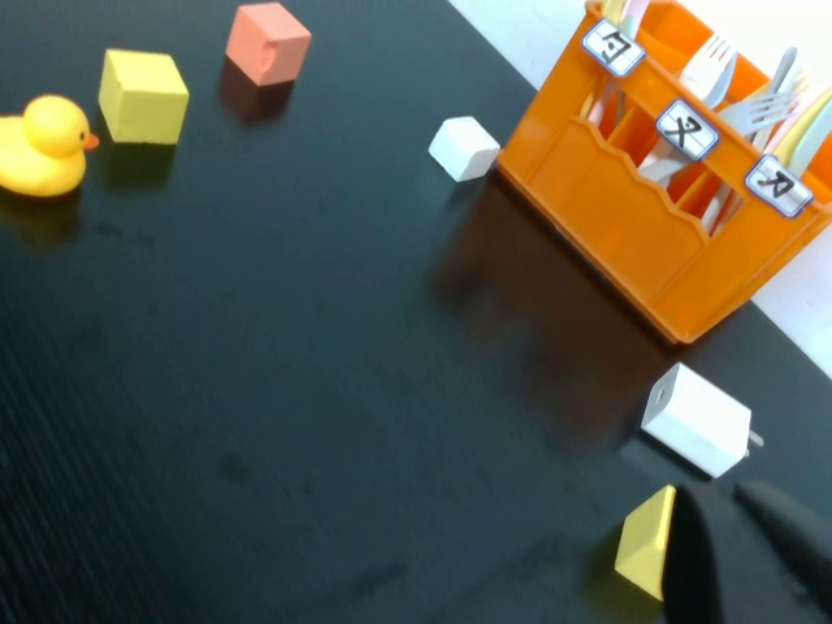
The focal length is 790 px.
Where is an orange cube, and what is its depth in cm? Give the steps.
Pixel: (269, 42)
Opposite edges: (231, 31), (304, 56)
Apparent span = √((304 − 231)² + (56 − 31)²) = 77 px
Actual span ≈ 4.9 cm
Distance from the camera = focal length × actual span / apparent span = 790 × 4.9 / 77 = 50.3 cm
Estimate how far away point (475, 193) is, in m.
0.56
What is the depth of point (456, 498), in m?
0.38
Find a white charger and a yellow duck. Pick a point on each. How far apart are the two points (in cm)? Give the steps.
White charger: at (692, 416), depth ≈ 46.1 cm
Yellow duck: at (44, 142), depth ≈ 37.3 cm
Offset across the image ≈ 36.2 cm
Depth offset = 46.1 − 37.3 = 8.8 cm
Straight-line distance = √(offset across the image² + depth offset²) = √(36.2² + 8.8²) = 37.3 cm
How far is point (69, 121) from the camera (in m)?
0.38
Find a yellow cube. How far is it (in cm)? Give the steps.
Pixel: (143, 96)
Opposite edges: (139, 141), (148, 53)
Apparent span = √((148 − 139)² + (141 − 53)²) = 88 px
Actual span ≈ 4.8 cm
Distance from the camera = focal length × actual span / apparent span = 790 × 4.8 / 88 = 43.1 cm
